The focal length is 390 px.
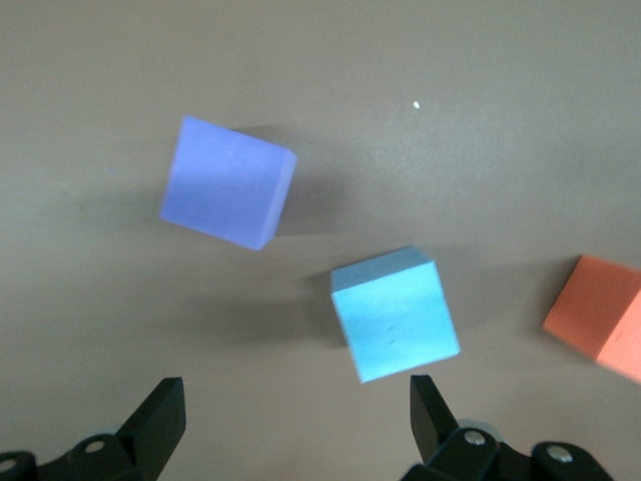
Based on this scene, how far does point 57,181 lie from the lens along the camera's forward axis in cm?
27.9

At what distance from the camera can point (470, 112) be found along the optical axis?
26.4 cm

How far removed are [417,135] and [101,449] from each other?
0.798 ft

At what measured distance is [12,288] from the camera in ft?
0.96

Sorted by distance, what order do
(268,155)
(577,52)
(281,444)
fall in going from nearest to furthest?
(268,155) → (577,52) → (281,444)

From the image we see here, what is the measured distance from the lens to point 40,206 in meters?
0.28

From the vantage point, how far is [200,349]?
294 millimetres

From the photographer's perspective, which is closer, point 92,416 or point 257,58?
point 257,58

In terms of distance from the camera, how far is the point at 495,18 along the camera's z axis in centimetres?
25.5

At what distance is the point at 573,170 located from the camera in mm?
267

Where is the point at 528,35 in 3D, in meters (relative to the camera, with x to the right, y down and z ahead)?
(0.137, -0.138, 0.256)

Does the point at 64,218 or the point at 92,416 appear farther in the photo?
the point at 92,416

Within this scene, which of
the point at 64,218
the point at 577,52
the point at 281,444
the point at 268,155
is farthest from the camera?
the point at 281,444

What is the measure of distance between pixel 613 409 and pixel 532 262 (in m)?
0.13

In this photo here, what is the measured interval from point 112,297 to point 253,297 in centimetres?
10.7

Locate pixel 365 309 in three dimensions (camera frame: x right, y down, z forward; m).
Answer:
(0.025, 0.040, 0.229)

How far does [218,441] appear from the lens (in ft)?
1.00

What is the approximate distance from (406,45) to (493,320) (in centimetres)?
20.4

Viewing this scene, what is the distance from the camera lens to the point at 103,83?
0.880 feet

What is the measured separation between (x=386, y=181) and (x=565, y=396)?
0.21m

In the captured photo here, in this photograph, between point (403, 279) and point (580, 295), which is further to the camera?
point (580, 295)

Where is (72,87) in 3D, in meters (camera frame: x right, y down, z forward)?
(-0.176, -0.108, 0.269)

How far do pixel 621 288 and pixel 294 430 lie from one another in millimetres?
244
